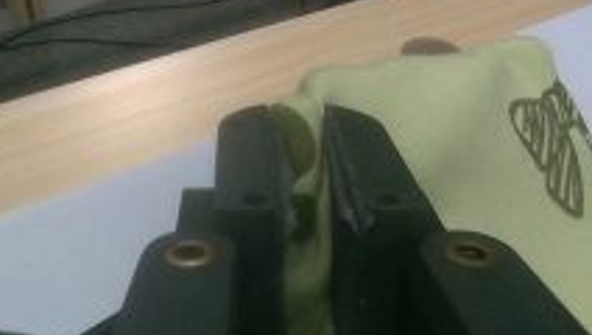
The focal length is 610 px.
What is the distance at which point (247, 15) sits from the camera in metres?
1.539

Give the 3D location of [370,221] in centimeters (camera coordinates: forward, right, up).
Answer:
(7.8, 0.9, -0.7)

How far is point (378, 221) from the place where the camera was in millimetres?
78

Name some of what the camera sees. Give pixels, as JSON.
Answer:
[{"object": "cloth", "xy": [484, 174]}]

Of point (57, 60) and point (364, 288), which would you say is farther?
point (57, 60)

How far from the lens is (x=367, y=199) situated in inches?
3.18

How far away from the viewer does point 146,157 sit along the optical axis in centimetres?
34.8

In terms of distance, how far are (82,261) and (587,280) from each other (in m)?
0.207

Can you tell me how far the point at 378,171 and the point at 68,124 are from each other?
0.307 m

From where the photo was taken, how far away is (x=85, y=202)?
294 mm

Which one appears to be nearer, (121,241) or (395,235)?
(395,235)

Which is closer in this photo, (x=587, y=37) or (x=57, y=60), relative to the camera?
(x=587, y=37)

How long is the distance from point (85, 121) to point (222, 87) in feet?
0.297

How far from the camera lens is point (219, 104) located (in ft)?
1.261

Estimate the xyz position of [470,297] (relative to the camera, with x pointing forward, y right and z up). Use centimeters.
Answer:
(6.6, 1.8, -1.3)

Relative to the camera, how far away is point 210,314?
61mm

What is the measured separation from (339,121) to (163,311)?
0.054m

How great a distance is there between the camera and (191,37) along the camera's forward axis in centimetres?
144.8
